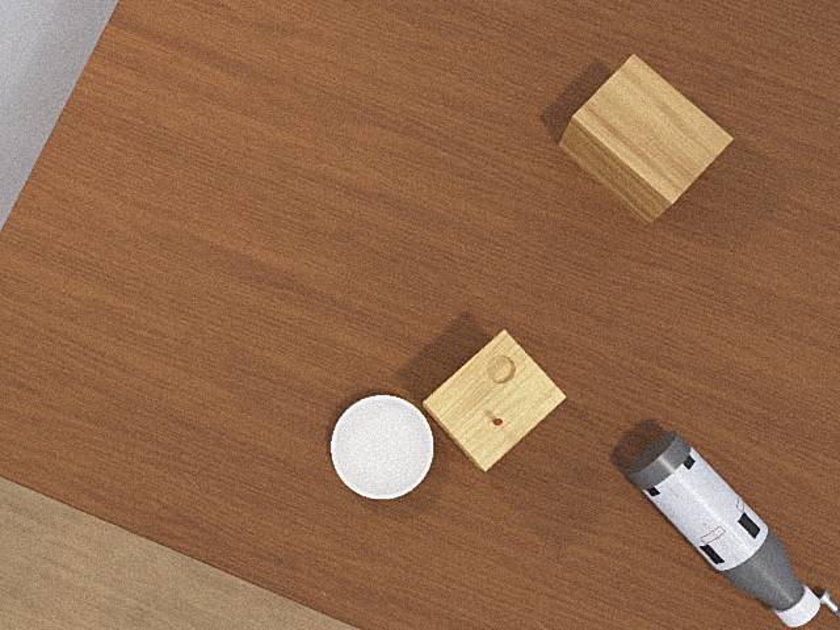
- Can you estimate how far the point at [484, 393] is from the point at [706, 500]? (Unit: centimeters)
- 17.9 centimetres
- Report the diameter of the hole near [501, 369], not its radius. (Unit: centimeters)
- 2.1 centimetres
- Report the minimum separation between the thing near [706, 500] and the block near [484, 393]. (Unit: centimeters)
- 7.9 centimetres
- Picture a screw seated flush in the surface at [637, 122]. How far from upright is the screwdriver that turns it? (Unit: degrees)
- 0 deg
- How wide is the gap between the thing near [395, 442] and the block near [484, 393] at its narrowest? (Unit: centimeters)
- 0.5 centimetres
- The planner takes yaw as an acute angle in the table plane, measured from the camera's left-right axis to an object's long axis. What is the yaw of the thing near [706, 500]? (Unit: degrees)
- 48 deg
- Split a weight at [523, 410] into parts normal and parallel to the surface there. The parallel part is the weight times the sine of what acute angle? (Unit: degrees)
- 0 deg
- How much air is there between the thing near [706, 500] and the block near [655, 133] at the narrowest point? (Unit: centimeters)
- 16.9 centimetres
